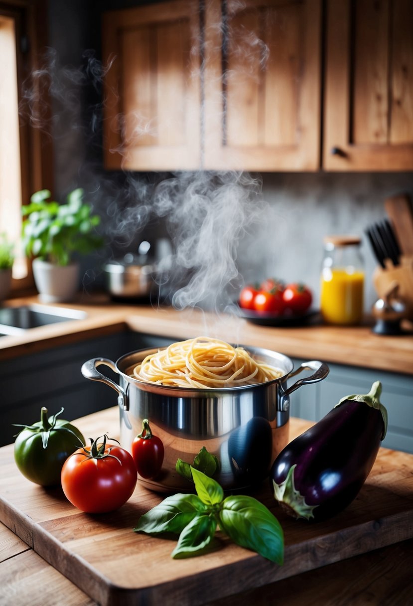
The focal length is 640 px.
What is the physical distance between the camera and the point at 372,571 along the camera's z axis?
0.95m

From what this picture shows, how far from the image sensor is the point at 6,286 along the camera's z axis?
2.93m

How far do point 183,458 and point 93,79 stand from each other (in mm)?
2592

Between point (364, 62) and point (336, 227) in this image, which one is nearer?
point (364, 62)

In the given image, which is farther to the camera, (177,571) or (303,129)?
(303,129)

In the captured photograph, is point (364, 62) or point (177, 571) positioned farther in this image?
point (364, 62)

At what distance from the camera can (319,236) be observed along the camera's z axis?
9.46ft

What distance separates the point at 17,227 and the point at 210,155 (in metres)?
1.08

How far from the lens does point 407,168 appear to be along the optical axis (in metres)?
2.21

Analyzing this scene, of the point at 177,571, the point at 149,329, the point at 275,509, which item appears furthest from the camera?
the point at 149,329

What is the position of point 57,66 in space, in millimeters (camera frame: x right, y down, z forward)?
(-717, -1137, 3064)

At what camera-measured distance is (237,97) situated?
255cm

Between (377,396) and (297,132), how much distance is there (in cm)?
156

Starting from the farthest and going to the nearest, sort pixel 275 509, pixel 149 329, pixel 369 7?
pixel 149 329 → pixel 369 7 → pixel 275 509

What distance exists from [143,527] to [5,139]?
2.50 m

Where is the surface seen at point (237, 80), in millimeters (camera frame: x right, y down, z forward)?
(123, -883, 2535)

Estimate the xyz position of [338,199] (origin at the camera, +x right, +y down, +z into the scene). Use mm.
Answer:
(580, -454, 2801)

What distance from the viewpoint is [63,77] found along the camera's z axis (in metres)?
3.10

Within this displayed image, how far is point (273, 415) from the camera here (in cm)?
110

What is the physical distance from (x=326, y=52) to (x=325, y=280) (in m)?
0.86

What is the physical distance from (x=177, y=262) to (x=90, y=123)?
2.75 feet

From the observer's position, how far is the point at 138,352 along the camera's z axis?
4.22ft

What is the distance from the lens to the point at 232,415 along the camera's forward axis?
40.7 inches
